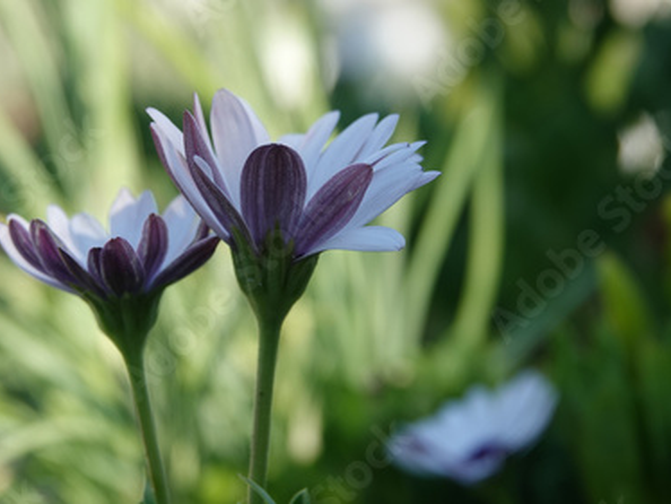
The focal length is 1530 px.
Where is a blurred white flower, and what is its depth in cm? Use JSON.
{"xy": [478, 431], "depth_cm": 51.5}
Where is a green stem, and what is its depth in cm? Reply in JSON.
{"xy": [262, 404], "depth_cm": 26.4}
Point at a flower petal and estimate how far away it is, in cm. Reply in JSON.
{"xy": [185, 182], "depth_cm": 25.2}
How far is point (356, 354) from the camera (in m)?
0.711
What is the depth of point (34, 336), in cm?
69.5
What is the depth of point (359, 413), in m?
0.571
